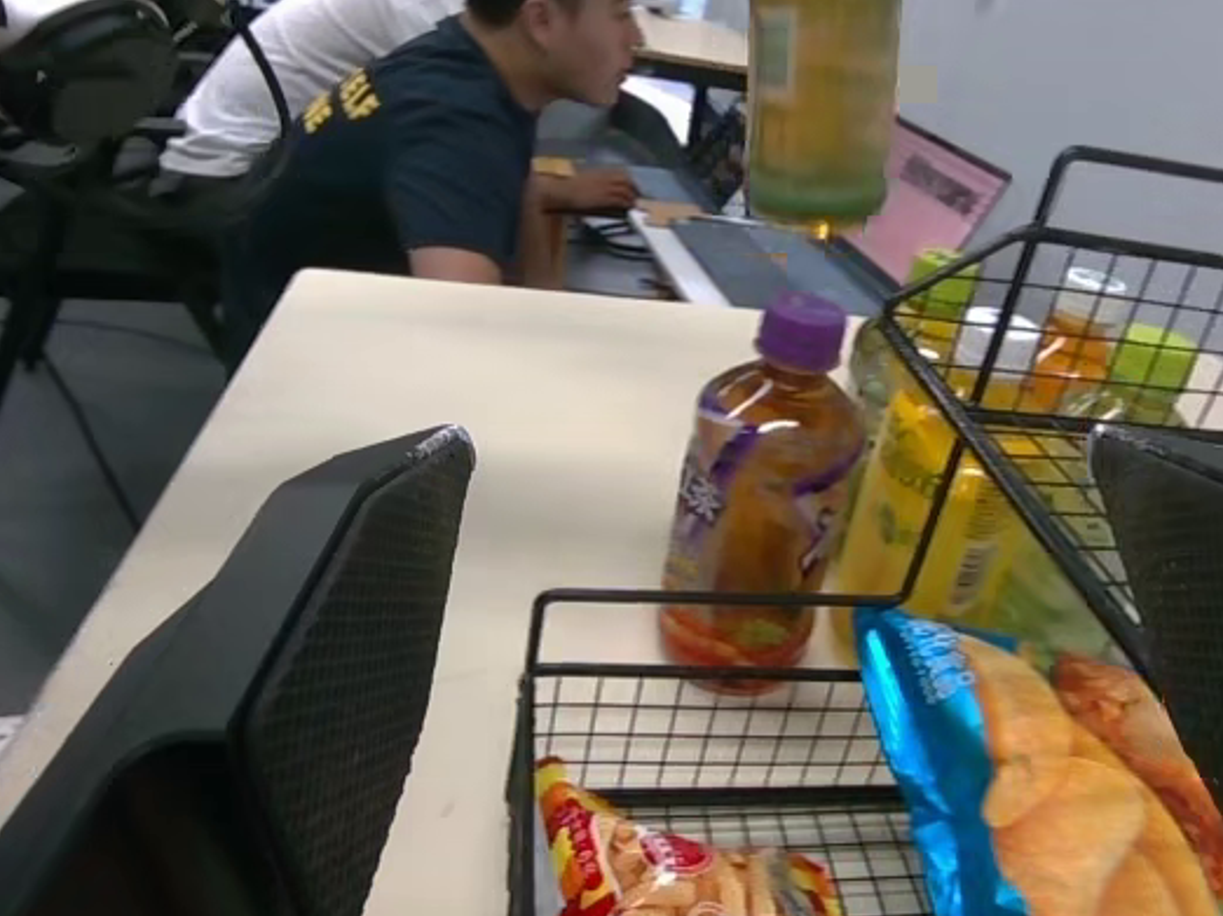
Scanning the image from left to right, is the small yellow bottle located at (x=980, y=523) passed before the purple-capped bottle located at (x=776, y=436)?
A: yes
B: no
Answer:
B
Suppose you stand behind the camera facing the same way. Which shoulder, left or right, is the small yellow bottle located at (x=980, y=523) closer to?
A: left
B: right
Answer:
B
